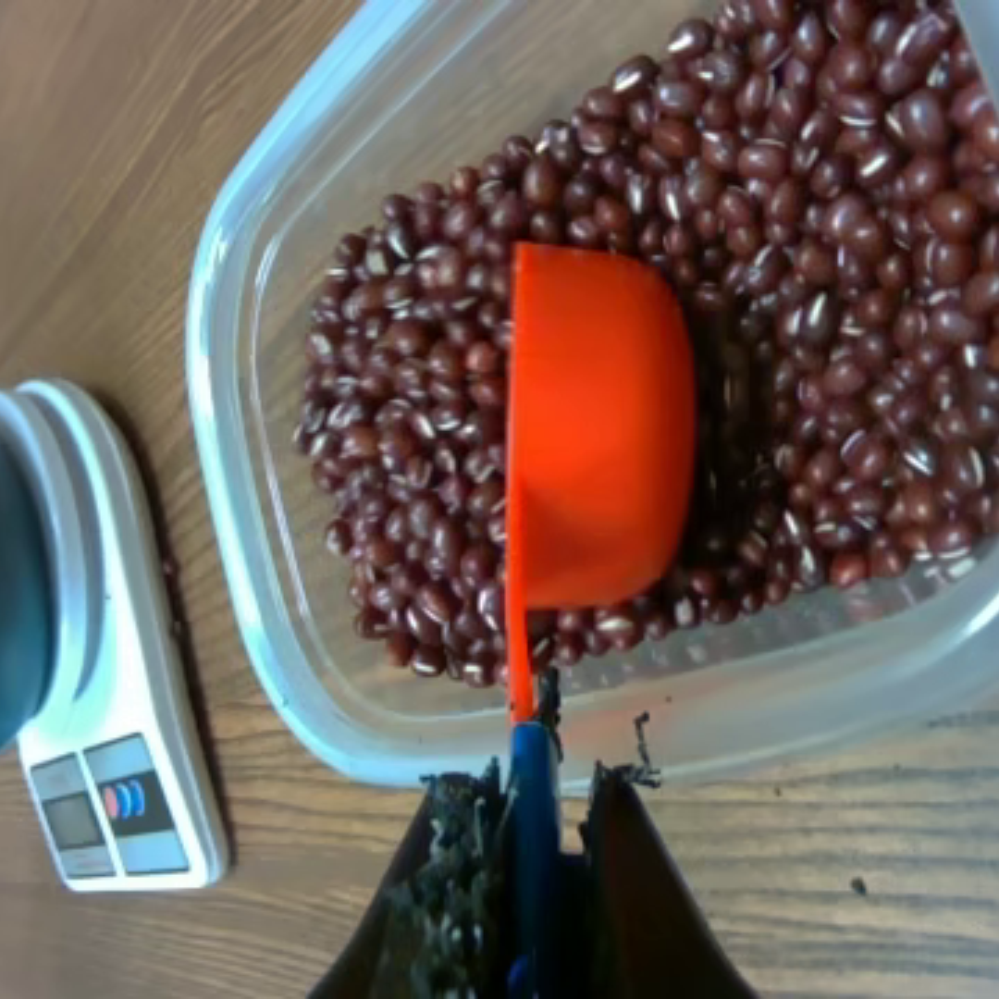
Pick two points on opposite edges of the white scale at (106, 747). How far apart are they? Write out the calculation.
Physical size ≈ 21.1 cm
Edges: (24, 383), (144, 888)
Size in pixels = √((144 - 24)² + (888 - 383)²) = 519 px
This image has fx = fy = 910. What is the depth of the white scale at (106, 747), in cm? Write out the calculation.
Depth = focal length × physical size / size in pixels = 910 × 21.1 / 519 = 37.0 cm
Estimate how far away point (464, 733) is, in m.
0.148
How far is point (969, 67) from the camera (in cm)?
11.3
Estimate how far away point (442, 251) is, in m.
0.163
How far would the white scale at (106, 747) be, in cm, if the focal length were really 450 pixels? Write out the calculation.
Depth = focal length × physical size / size in pixels = 450 × 21.1 / 519 = 18.3 cm
